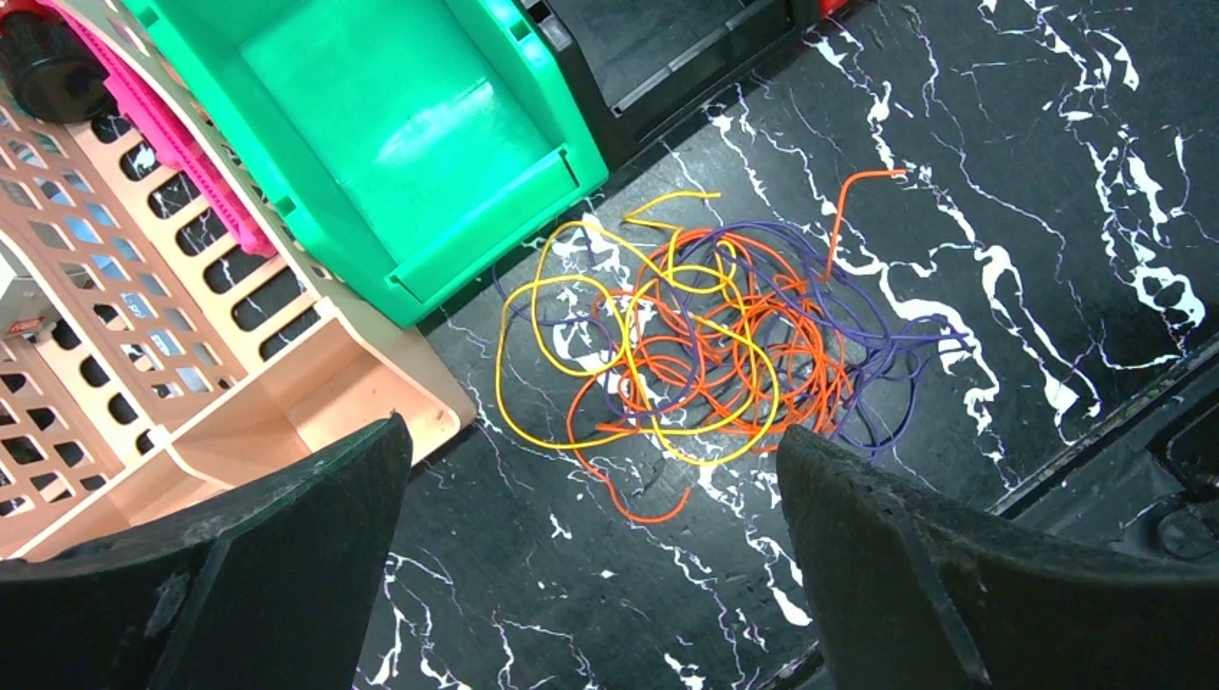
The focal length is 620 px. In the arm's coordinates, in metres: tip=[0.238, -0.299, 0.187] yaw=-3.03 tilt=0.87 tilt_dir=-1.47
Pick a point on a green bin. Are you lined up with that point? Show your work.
Green bin: at (391, 104)
Going straight down, the gripper lands at: (588, 382)
Error right in the image ≈ -0.100 m
Error up in the image ≈ 0.140 m
Image right, in the arm's axes = (cos(yaw), sin(yaw)) = (cos(-3.03), sin(-3.03)) = (-0.994, -0.111)
Image up, in the arm's axes = (-sin(yaw), cos(yaw)) = (0.111, -0.994)
Move = error right × image right + error up × image up = -0.100 × (-0.994, -0.111) + 0.140 × (0.111, -0.994) = (0.115, -0.128) m
Goal = tip + move = (0.238, -0.299) + (0.115, -0.128) = (0.353, -0.427) m
Distance to move = √(0.115² + (-0.128)²) = 0.172 m
Lined up (within 0.02 m)? 0.172 ≥ 0.02, so no
